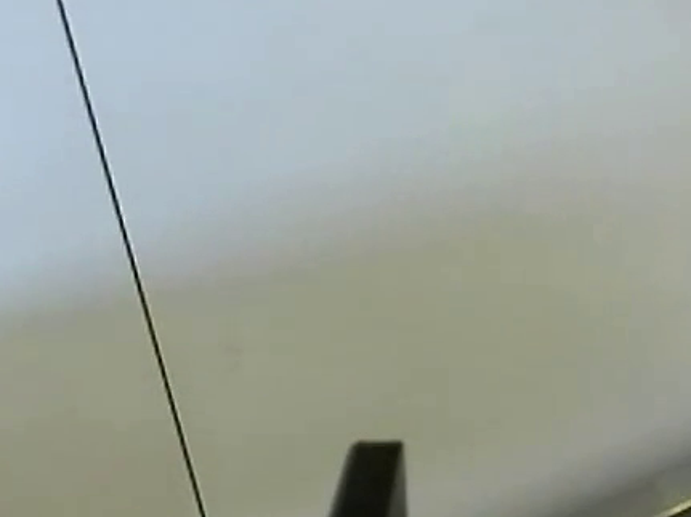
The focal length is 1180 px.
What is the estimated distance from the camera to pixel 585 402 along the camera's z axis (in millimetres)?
641

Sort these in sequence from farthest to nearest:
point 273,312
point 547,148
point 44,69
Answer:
point 547,148 → point 273,312 → point 44,69

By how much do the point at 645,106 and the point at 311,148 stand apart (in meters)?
0.19

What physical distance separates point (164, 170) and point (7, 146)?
6.6cm

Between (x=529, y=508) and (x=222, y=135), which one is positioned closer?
(x=222, y=135)

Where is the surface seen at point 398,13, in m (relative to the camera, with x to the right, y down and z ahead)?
(0.027, -0.120, 0.589)

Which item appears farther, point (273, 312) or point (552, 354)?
point (552, 354)

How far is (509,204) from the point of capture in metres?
0.62

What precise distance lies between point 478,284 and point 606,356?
91 millimetres

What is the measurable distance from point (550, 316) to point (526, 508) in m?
0.11

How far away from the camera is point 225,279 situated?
570mm

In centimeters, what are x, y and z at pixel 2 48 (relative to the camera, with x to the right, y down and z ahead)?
(-14.3, -8.8, 53.2)

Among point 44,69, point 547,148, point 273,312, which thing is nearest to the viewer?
point 44,69

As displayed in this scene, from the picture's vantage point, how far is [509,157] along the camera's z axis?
24.20 inches

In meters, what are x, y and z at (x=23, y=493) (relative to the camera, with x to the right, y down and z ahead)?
(-0.142, 0.107, 0.546)

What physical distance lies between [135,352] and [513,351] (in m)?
0.20

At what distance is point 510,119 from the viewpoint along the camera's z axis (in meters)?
0.61

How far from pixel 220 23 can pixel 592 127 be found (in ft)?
0.67

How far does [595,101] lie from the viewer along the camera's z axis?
0.63 metres

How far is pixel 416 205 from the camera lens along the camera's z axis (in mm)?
600

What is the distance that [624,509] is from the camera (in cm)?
60.9

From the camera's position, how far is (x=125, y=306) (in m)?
0.56
